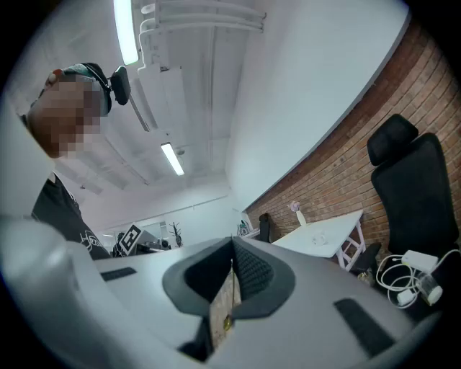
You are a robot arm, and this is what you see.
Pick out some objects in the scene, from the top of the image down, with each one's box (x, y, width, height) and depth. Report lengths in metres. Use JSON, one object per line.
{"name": "pink flower", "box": [290, 201, 10, 11], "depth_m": 1.197}
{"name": "black office chair", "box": [259, 213, 11, 30], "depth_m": 2.111}

